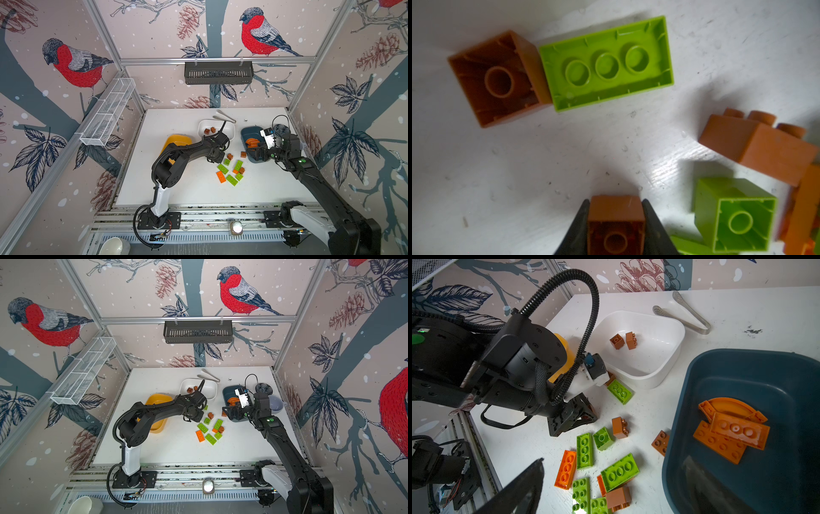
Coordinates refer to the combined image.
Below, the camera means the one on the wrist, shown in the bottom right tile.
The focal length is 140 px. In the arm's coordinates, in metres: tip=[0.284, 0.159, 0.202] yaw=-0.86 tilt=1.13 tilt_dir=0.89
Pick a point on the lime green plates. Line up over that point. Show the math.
Lime green plates: pixel (619, 472)
Going straight down, the gripper lands at: (655, 483)
Error right in the picture ≈ -0.056 m
Error up in the picture ≈ 0.016 m
Picture right, in the arm's axes = (cos(yaw), sin(yaw)) = (cos(-0.86), sin(-0.86)) = (0.652, -0.758)
Picture up, in the arm's axes = (-sin(yaw), cos(yaw)) = (0.758, 0.652)
Move = error right × picture right + error up × picture up = -0.056 × (0.652, -0.758) + 0.016 × (0.758, 0.652) = (-0.024, 0.053) m
Target = tip + move = (0.284, 0.159) + (-0.024, 0.053) = (0.260, 0.212) m
Length of the move = √((-0.024)² + 0.053²) = 0.058 m
Lined up to begin with (within 0.02 m)? 0.058 ≥ 0.02, so no
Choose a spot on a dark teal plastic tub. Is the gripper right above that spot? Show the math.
Dark teal plastic tub: pixel (721, 369)
Going straight down, the gripper lands at: (655, 483)
Error right in the picture ≈ 0.153 m
Error up in the picture ≈ 0.159 m
Picture right, in the arm's axes = (cos(yaw), sin(yaw)) = (cos(-0.86), sin(-0.86)) = (0.652, -0.758)
Picture up, in the arm's axes = (-sin(yaw), cos(yaw)) = (0.758, 0.652)
Move = error right × picture right + error up × picture up = 0.153 × (0.652, -0.758) + 0.159 × (0.758, 0.652) = (0.220, -0.012) m
Target = tip + move = (0.284, 0.159) + (0.220, -0.012) = (0.504, 0.147) m
Length of the move = √(0.220² + (-0.012)²) = 0.220 m
Lined up (within 0.02 m)? 0.220 ≥ 0.02, so no
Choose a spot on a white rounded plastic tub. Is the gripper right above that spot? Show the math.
White rounded plastic tub: pixel (654, 378)
Going straight down, the gripper lands at: (655, 483)
Error right in the picture ≈ 0.034 m
Error up in the picture ≈ 0.157 m
Picture right, in the arm's axes = (cos(yaw), sin(yaw)) = (cos(-0.86), sin(-0.86)) = (0.652, -0.758)
Picture up, in the arm's axes = (-sin(yaw), cos(yaw)) = (0.758, 0.652)
Move = error right × picture right + error up × picture up = 0.034 × (0.652, -0.758) + 0.157 × (0.758, 0.652) = (0.141, 0.077) m
Target = tip + move = (0.284, 0.159) + (0.141, 0.077) = (0.425, 0.236) m
Length of the move = √(0.141² + 0.077²) = 0.161 m
Lined up (within 0.02 m)? 0.161 ≥ 0.02, so no
